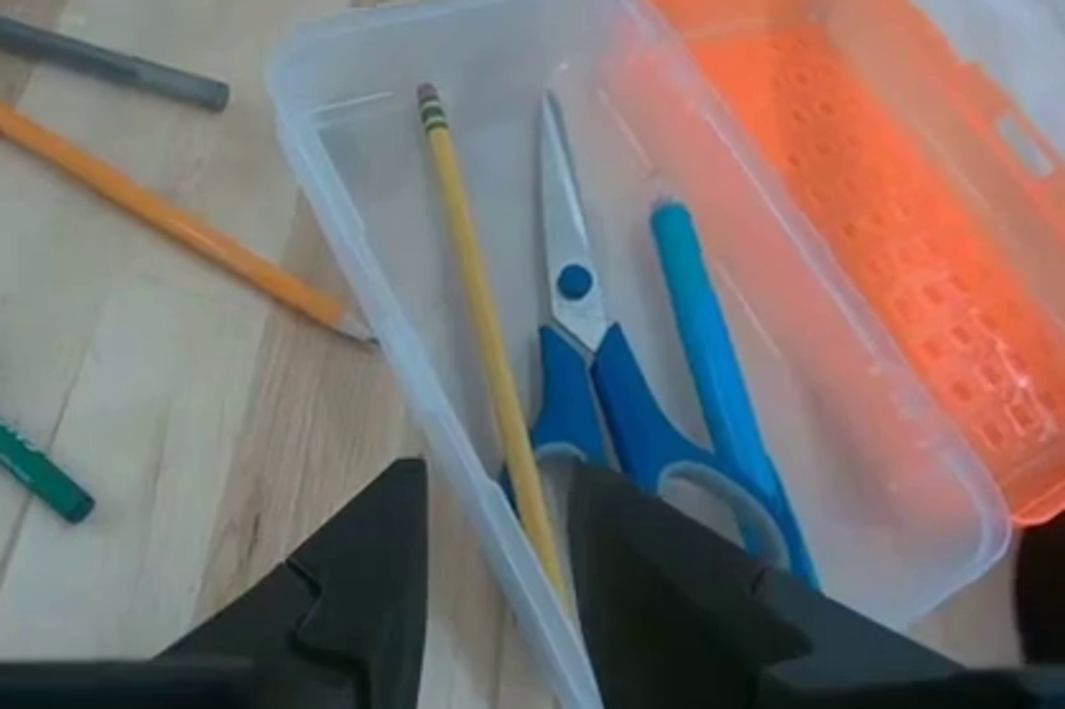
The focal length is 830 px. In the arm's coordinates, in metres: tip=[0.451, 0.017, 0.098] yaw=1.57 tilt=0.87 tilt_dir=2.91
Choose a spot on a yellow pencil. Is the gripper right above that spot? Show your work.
Yellow pencil: at (477, 320)
Spot straight below the gripper: (346, 625)
Error right in the image ≈ 0.031 m
Error up in the image ≈ 0.083 m
Image right, in the arm's axes = (cos(yaw), sin(yaw)) = (cos(1.57), sin(1.57)) = (0.001, 1.000)
Image up, in the arm's axes = (-sin(yaw), cos(yaw)) = (-1.000, 0.001)
Move = error right · image right + error up · image up = 0.031 · (0.001, 1.000) + 0.083 · (-1.000, 0.001) = (-0.083, 0.031) m
New position = tip + move = (0.451, 0.017) + (-0.083, 0.031) = (0.368, 0.048) m
Length of the move = √((-0.083)² + 0.031²) = 0.089 m
Lined up (within 0.02 m)? 0.089 ≥ 0.02, so no
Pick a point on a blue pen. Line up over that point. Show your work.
Blue pen: at (696, 345)
Spot straight below the gripper: (346, 625)
Error right in the image ≈ 0.099 m
Error up in the image ≈ 0.082 m
Image right, in the arm's axes = (cos(yaw), sin(yaw)) = (cos(1.57), sin(1.57)) = (0.001, 1.000)
Image up, in the arm's axes = (-sin(yaw), cos(yaw)) = (-1.000, 0.001)
Move = error right · image right + error up · image up = 0.099 · (0.001, 1.000) + 0.082 · (-1.000, 0.001) = (-0.082, 0.099) m
New position = tip + move = (0.451, 0.017) + (-0.082, 0.099) = (0.369, 0.116) m
Length of the move = √((-0.082)² + 0.099²) = 0.129 m
Already lined up (within 0.02 m)? 0.129 ≥ 0.02, so no
